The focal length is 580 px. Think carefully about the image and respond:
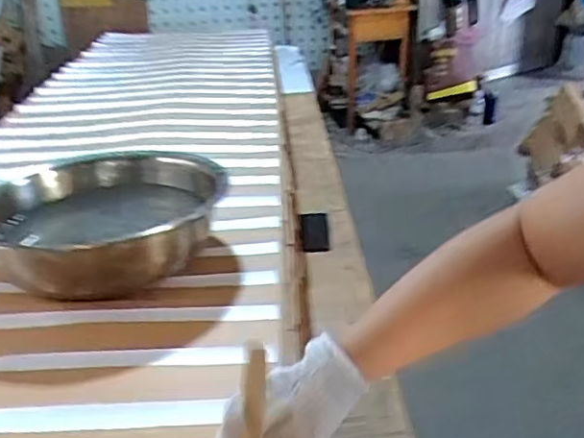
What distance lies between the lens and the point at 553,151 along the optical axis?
2.564 meters

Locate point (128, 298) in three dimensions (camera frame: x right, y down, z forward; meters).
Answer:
(-0.218, 0.106, 0.773)

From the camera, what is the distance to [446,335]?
45.0 centimetres

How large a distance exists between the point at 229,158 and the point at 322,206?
1.166ft

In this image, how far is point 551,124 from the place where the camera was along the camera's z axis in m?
2.577

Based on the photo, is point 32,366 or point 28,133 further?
point 28,133

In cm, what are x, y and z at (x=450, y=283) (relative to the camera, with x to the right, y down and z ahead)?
(12.2, 5.0, 44.2)

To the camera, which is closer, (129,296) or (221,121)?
(129,296)

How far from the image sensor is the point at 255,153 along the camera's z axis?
128.2 centimetres

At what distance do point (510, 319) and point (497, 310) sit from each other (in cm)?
1.6

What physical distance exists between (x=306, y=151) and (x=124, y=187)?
101.4 cm

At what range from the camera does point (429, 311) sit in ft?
1.446

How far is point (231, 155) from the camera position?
1.268 m

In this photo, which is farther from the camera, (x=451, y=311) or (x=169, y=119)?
(x=169, y=119)

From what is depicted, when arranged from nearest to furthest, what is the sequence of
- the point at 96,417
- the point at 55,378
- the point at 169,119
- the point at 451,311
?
1. the point at 451,311
2. the point at 96,417
3. the point at 55,378
4. the point at 169,119

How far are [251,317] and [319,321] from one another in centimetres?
41.8

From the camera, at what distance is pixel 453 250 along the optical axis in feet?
1.501

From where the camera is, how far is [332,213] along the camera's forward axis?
1501 mm

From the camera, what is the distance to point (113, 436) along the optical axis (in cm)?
57.7

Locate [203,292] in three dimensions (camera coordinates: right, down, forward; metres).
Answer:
(-0.124, 0.103, 0.810)

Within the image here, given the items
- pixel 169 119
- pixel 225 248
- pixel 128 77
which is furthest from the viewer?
pixel 128 77

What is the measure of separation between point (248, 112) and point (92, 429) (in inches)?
42.80

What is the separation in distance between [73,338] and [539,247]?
55.4 cm
